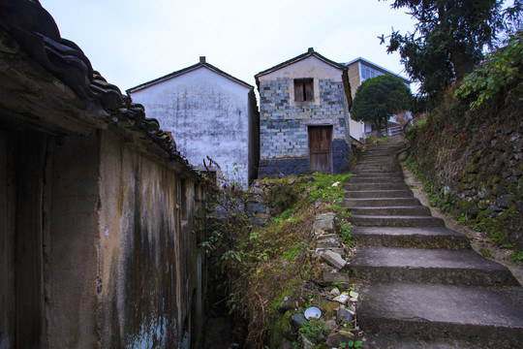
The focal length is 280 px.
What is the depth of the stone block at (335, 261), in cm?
381.8
